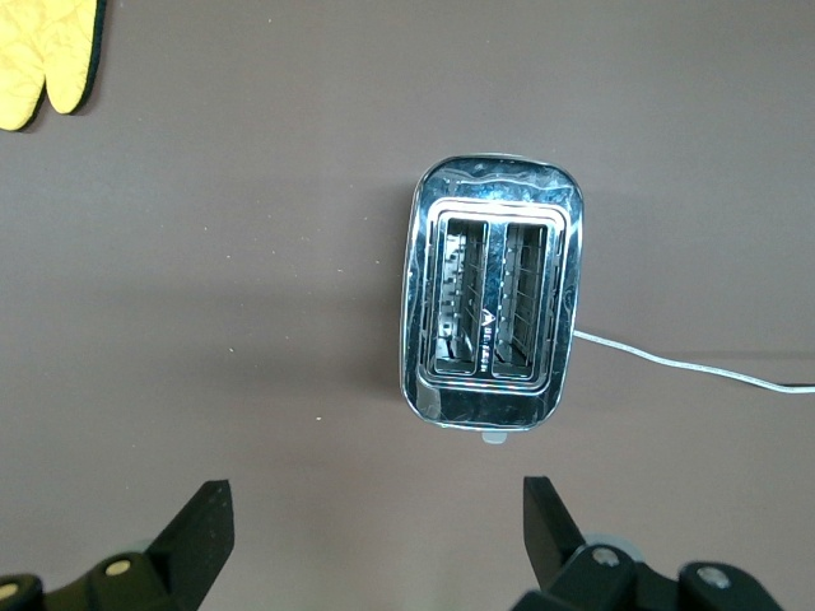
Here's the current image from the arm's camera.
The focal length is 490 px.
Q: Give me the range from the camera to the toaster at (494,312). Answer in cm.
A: 43.5 centimetres or so.
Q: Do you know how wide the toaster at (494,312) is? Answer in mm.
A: 156 millimetres wide.
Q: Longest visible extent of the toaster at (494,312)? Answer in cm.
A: Around 24.6 centimetres, longest side.
